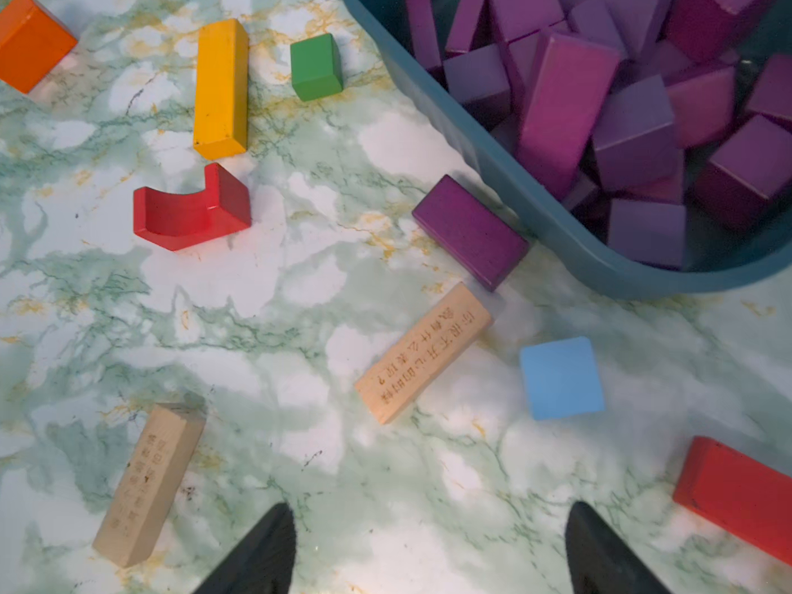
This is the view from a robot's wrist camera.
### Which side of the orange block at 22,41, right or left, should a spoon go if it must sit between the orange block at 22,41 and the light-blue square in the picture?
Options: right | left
right

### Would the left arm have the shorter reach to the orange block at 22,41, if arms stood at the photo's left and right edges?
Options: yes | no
yes

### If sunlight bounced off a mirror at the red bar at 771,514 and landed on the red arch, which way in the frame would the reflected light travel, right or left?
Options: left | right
left

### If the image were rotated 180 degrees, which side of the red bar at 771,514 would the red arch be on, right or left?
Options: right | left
right

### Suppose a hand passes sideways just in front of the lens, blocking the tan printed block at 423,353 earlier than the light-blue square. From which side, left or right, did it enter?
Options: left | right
left

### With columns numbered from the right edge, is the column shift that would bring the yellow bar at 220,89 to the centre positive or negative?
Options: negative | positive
negative

